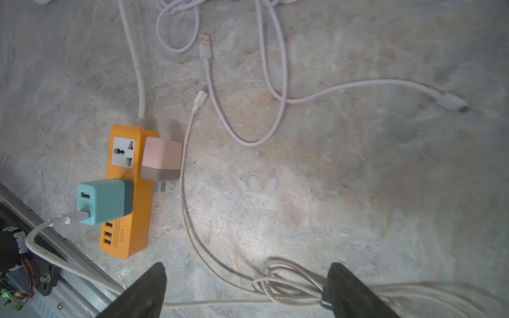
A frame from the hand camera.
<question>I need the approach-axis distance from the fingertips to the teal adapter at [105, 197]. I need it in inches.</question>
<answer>3.8 in.</answer>
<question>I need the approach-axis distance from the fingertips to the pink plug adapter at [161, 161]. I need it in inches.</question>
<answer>5.2 in.</answer>
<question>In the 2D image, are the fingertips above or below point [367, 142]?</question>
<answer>Below.</answer>
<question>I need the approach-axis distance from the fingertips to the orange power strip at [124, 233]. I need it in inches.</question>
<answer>4.2 in.</answer>
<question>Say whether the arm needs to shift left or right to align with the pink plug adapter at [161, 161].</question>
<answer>Left.</answer>
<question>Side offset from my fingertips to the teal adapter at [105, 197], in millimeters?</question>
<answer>Left by 155 mm.</answer>
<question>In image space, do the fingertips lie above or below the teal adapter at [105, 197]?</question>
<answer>Below.</answer>
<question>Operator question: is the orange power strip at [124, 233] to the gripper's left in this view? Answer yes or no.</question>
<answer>Yes.</answer>
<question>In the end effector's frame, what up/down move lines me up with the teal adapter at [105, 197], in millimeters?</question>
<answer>Down by 24 mm.</answer>
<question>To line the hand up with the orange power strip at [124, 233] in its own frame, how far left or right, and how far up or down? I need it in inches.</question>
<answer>Left by 6.3 in / down by 3.4 in.</answer>
